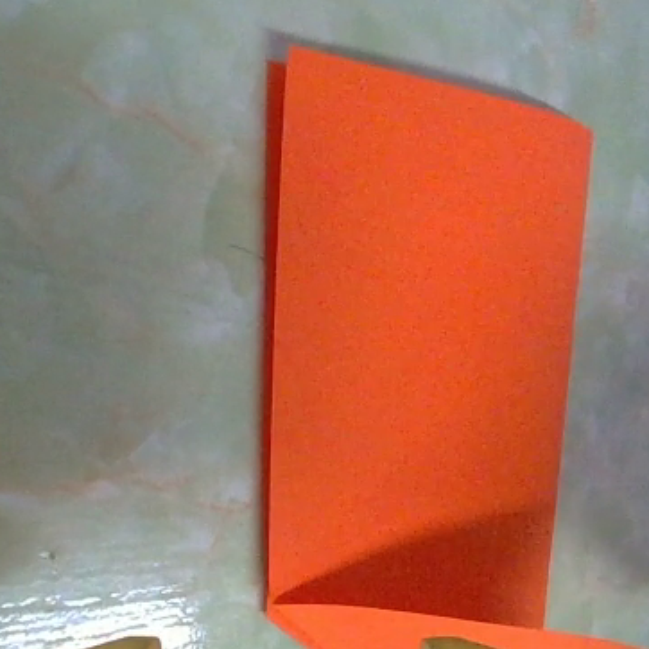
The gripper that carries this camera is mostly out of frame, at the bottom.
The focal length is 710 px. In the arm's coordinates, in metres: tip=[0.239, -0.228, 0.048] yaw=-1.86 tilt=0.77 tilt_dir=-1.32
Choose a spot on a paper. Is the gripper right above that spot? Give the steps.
Paper: pixel (425, 337)
Spot straight below the gripper: (159, 553)
Offset right in the image ≈ 0.065 m
Offset up in the image ≈ 0.036 m
Image right, in the arm's axes = (cos(yaw), sin(yaw)) = (cos(-1.86), sin(-1.86)) = (-0.285, -0.958)
Image up, in the arm's axes = (-sin(yaw), cos(yaw)) = (0.958, -0.285)
Move = offset right · image right + offset up · image up = 0.065 · (-0.285, -0.958) + 0.036 · (0.958, -0.285) = (0.016, -0.073) m
Goal = tip + move = (0.239, -0.228) + (0.016, -0.073) = (0.255, -0.301) m
Distance to move = √(0.016² + (-0.073)²) = 0.075 m
Lined up (within 0.02 m)? 0.075 ≥ 0.02, so no
